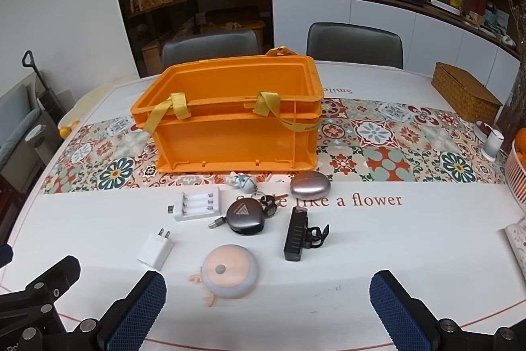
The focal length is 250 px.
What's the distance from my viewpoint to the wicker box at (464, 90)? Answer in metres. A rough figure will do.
~0.50 metres
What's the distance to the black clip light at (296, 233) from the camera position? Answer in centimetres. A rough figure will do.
~32 centimetres
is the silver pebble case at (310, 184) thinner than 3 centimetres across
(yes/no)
no
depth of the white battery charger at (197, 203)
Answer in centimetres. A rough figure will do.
~38 centimetres
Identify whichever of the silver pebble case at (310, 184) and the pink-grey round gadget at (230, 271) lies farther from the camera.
the silver pebble case
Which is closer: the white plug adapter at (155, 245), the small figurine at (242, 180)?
the white plug adapter
